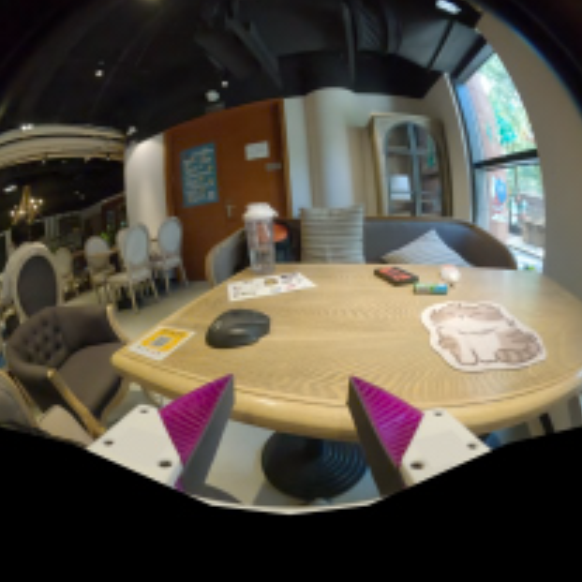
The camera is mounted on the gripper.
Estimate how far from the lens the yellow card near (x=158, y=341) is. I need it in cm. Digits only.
40

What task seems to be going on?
A gripper seems to be about to handle the items on a table.

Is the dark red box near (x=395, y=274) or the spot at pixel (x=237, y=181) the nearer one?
dark red box near (x=395, y=274)

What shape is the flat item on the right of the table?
A cartoon cat shape

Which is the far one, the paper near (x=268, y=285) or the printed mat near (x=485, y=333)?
paper

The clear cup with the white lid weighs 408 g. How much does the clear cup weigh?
408 g

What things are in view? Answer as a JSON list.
["wooden table", "computer mouse", "clear cup with white lid", "cat-shaped mat", "yellow and white card", "printed sheet", "small dark red box", "cushions", "sofa", "chairs", "door", "cabinet", "window", "gripper fingers"]

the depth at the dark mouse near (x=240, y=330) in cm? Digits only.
38

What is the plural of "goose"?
Geese

